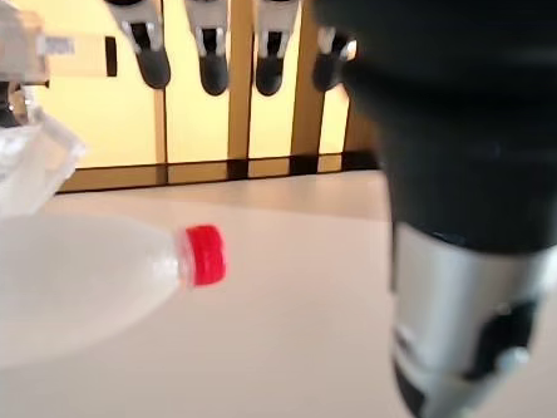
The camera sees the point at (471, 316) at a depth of 74 millimeters.
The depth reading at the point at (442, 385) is 84 millimeters.
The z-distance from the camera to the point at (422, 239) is 73 millimeters.
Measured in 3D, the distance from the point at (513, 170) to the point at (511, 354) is 39 millimeters.
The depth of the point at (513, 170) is 59 millimeters.
